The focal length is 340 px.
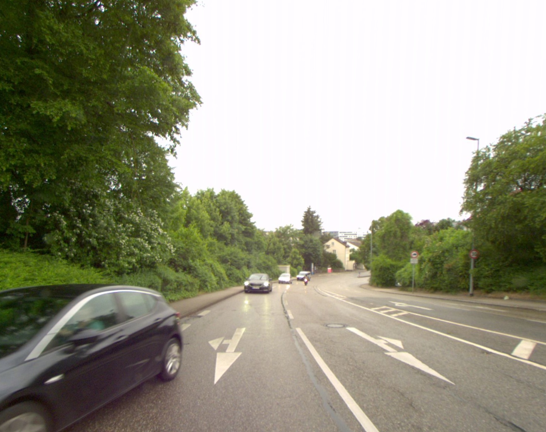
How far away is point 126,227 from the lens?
1383 cm

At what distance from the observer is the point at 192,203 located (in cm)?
3848

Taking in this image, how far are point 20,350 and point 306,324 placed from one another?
843 centimetres

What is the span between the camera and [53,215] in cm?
1142

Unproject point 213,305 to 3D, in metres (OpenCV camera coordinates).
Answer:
(-2.84, 4.19, 15.64)

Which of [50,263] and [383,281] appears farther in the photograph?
[383,281]

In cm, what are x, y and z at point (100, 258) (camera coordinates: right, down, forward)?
(-590, 143, 1125)

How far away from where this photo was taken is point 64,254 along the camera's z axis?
10554 mm

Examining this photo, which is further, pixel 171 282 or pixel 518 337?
pixel 171 282

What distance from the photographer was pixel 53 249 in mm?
10534

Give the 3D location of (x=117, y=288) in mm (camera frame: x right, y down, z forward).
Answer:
(-5319, 2437, 11165)

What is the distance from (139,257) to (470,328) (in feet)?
37.9

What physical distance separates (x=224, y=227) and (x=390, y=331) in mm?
37873

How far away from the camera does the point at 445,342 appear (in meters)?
8.02

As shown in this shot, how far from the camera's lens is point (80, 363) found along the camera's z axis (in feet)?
9.31

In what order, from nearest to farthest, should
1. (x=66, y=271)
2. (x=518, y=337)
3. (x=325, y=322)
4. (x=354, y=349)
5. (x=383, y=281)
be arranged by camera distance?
(x=354, y=349) → (x=518, y=337) → (x=66, y=271) → (x=325, y=322) → (x=383, y=281)

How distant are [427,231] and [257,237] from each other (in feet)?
96.6

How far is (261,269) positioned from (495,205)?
37.6 metres

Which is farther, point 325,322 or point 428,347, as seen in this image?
point 325,322

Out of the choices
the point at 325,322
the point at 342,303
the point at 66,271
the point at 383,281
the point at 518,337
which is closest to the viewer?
the point at 518,337

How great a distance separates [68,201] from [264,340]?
23.2ft

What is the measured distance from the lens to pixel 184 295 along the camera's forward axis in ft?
56.3

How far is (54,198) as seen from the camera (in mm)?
10162
